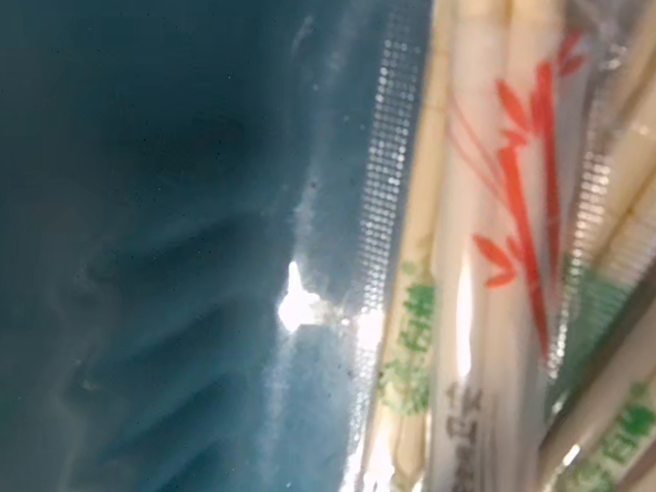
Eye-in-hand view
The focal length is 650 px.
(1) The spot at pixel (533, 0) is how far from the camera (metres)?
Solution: Close to 0.06m.
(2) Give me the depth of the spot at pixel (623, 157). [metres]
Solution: It's roughly 0.07m from the lens.
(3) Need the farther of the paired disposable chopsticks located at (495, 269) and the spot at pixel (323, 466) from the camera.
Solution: The spot at pixel (323, 466) is deeper.
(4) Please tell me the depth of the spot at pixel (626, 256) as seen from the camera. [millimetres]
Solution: Close to 68mm.
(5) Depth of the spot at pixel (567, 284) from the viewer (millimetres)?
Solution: 73mm.
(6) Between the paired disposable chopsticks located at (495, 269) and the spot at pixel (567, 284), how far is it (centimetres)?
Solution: I'd say 1cm.
